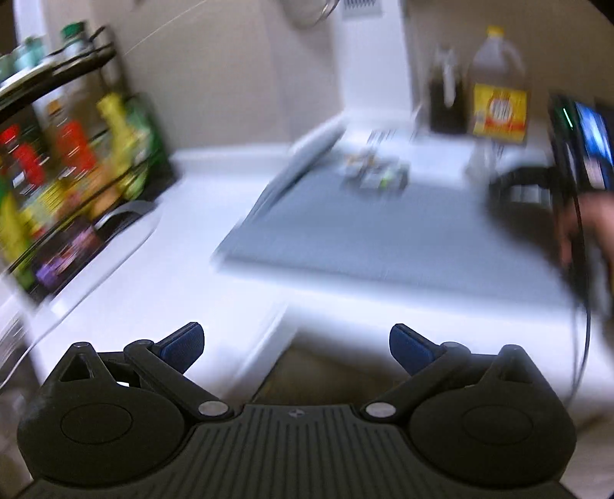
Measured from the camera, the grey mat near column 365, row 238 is 10.9 inches away.
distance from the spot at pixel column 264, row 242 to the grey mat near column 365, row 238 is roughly 4.1 inches
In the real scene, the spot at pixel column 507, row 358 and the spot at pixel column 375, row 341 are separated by 5.9 inches, point to point.
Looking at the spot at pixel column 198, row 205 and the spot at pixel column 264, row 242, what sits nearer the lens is the spot at pixel column 264, row 242.
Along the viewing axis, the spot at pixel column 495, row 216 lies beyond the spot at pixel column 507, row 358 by 8.1 inches.
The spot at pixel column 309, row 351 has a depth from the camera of 10.6 inches.
